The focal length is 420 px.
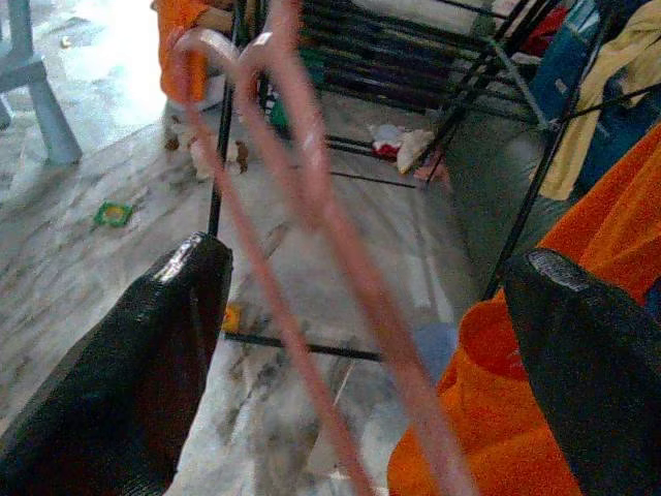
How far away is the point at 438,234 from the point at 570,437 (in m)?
1.15

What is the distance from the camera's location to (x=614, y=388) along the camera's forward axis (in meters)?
0.07

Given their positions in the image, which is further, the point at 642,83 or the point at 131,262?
the point at 131,262

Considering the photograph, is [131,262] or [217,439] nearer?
[217,439]

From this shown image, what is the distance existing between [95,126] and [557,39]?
1.20m

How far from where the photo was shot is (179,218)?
1.03 m

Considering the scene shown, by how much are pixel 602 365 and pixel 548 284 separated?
0.059 ft

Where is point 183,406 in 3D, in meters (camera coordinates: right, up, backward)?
(-0.027, -0.029, -0.075)

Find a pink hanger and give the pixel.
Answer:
[310,177]

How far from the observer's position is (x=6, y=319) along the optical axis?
77.7 cm

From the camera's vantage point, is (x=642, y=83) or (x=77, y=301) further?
(x=77, y=301)

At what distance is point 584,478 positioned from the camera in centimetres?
7.5

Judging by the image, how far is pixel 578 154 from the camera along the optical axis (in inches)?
29.79

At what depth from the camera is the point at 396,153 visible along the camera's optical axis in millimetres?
1324

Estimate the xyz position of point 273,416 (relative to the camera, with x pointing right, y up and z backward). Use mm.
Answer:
(-106, -315, -762)

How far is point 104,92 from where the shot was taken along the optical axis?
4.305 feet

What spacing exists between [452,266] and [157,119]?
978mm

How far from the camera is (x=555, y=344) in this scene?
3.12 inches
